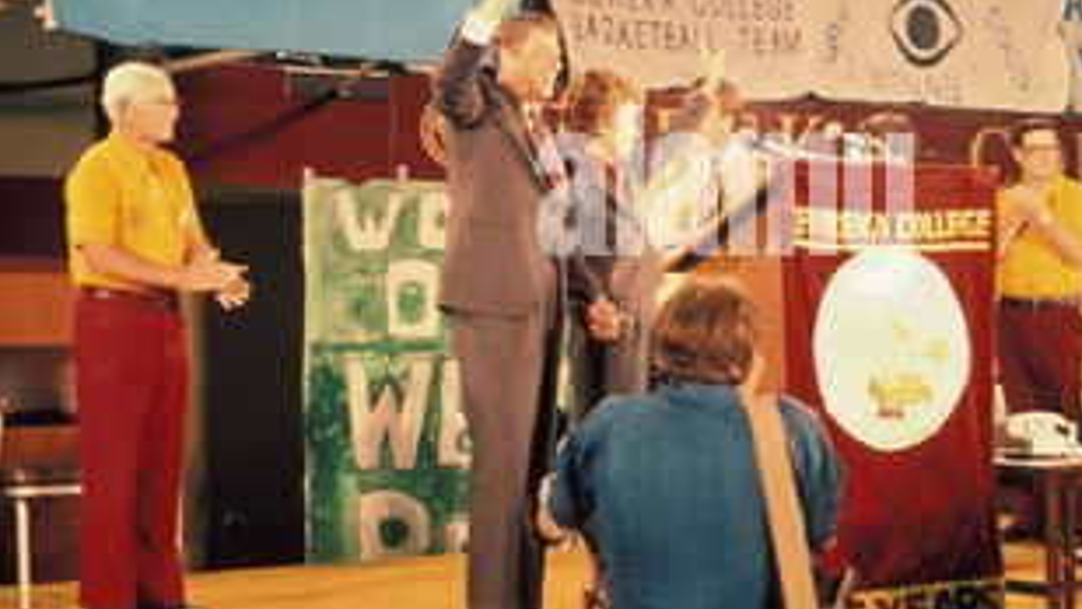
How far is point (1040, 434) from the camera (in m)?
5.615
